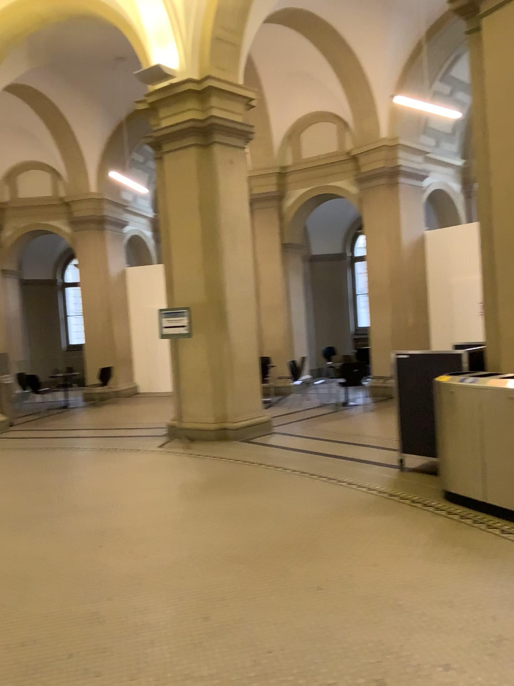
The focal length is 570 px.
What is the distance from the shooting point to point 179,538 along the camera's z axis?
4.14m

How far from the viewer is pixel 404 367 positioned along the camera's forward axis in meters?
4.96

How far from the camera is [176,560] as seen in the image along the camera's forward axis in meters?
3.77

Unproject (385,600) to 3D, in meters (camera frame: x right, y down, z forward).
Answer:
(0.69, 1.39, 3.08)

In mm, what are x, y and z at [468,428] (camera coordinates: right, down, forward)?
(1569, 654, 4258)

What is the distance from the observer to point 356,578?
334cm

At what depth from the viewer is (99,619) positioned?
3.09 meters

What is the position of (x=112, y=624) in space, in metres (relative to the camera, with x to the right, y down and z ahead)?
(-0.77, 1.50, 3.02)

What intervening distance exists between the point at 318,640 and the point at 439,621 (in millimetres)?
617

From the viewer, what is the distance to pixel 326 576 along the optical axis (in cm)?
340

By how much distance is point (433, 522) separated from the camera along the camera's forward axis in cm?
414

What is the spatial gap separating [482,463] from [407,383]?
985 mm

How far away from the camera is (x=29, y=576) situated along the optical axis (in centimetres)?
369

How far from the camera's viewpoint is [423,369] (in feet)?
15.9
